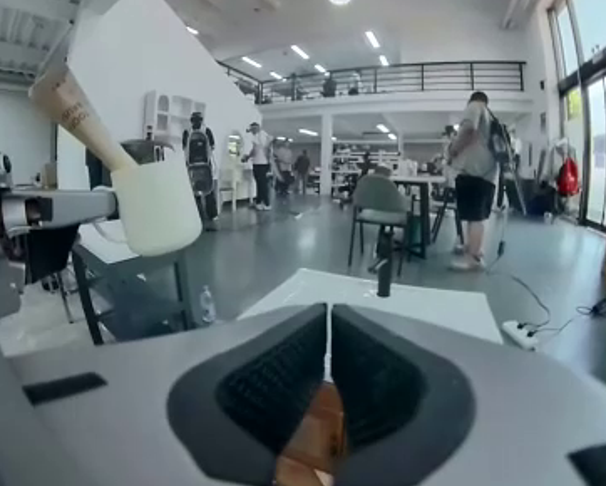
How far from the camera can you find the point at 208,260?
2.342 m

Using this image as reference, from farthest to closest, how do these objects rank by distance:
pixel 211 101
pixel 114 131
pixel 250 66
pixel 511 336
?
pixel 250 66 > pixel 211 101 > pixel 114 131 > pixel 511 336

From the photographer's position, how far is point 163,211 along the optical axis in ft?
0.841

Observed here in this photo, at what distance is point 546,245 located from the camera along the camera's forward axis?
2374mm

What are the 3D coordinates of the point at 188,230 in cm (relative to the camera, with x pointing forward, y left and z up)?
(28.3, 13.1, 1.1)

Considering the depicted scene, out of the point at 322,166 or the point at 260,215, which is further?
the point at 322,166

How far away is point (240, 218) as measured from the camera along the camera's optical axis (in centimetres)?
401.4

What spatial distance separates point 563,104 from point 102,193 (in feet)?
21.344

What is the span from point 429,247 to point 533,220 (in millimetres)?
2979

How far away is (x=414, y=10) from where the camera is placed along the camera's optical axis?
4.574 meters

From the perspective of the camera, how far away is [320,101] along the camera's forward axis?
6.364 meters

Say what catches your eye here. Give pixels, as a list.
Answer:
- carton (71, 111)

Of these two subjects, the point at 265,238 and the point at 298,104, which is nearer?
the point at 265,238

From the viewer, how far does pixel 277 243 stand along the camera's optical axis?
289.3 centimetres

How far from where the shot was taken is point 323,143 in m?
6.723

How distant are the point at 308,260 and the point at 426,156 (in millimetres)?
6188

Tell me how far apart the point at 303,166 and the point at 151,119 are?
4.525 meters

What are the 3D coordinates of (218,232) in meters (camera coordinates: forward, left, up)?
(3.252, 1.088, 0.117)
